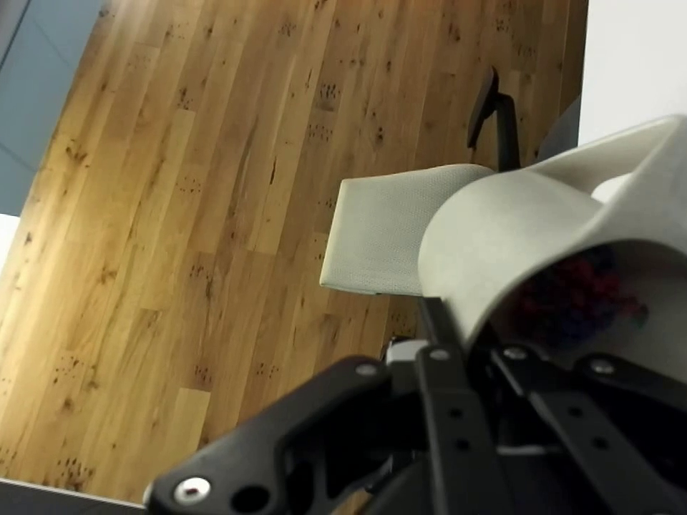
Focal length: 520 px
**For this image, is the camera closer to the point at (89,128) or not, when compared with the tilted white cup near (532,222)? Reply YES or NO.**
NO

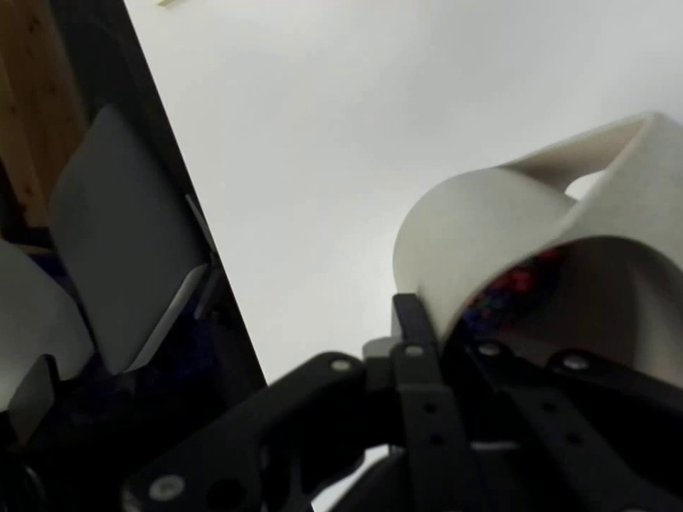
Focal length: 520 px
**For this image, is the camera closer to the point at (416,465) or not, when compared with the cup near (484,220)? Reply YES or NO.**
YES

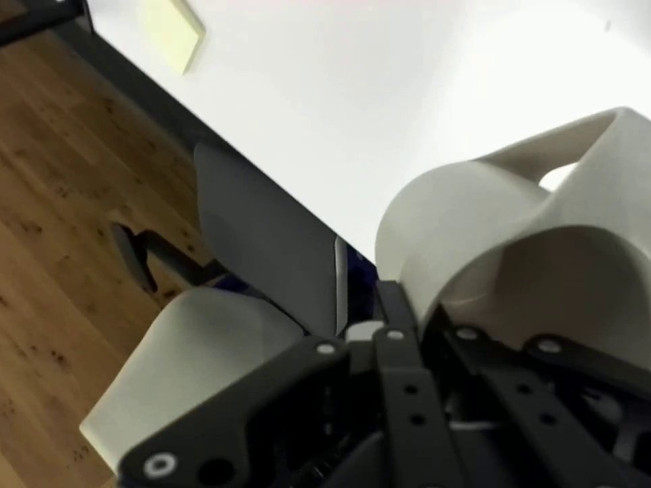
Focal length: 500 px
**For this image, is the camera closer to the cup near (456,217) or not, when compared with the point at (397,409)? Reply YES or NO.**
NO

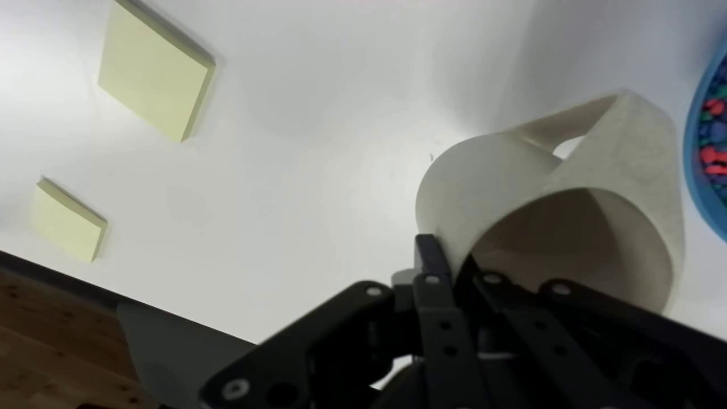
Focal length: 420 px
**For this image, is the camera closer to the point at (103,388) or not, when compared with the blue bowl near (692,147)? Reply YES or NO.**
NO

